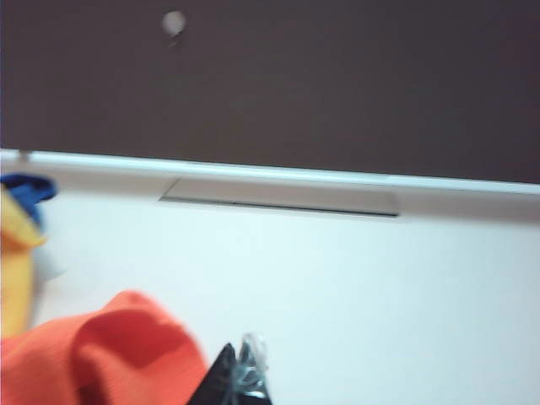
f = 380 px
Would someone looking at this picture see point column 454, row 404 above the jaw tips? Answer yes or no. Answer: no
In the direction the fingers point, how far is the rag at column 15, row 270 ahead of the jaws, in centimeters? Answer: 20.5 cm
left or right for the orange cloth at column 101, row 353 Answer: left
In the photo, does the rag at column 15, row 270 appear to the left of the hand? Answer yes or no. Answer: yes
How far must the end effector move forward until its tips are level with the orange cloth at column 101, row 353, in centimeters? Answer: 9.6 cm
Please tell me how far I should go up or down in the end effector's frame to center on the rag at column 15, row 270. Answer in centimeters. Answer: down by 16.1 cm
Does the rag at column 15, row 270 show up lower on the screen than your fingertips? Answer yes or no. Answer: no
